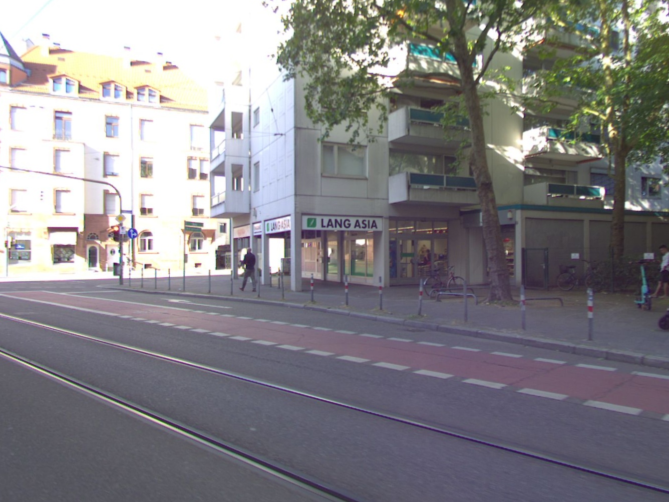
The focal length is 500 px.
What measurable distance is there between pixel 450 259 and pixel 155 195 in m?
31.3

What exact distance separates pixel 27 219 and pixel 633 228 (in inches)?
1826

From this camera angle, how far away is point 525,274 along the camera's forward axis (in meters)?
20.5

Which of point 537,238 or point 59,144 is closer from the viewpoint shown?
point 537,238

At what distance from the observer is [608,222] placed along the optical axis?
74.3ft

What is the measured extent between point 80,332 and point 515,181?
21.9 meters

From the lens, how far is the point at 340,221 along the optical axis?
2168cm

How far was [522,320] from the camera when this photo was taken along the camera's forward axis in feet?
36.7

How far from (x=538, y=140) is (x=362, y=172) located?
31.2ft

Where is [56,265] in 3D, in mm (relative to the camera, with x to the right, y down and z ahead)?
(-25047, 1302, 45603)

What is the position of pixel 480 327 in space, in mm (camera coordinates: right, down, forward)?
(3081, 1566, 10417)

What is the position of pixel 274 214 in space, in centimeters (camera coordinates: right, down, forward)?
(-279, -168, 2332)

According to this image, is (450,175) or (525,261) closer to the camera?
(525,261)

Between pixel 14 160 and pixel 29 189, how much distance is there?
106 inches

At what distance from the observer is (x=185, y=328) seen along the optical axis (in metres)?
10.8

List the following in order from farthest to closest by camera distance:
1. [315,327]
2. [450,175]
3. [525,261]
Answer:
[450,175], [525,261], [315,327]

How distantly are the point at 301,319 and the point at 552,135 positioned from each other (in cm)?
1829

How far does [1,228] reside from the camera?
1723 inches

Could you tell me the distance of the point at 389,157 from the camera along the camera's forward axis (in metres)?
22.8

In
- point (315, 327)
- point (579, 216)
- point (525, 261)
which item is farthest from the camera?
point (579, 216)

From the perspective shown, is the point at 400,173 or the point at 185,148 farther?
the point at 185,148

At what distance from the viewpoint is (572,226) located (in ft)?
71.3

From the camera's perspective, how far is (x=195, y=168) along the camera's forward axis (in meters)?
49.8
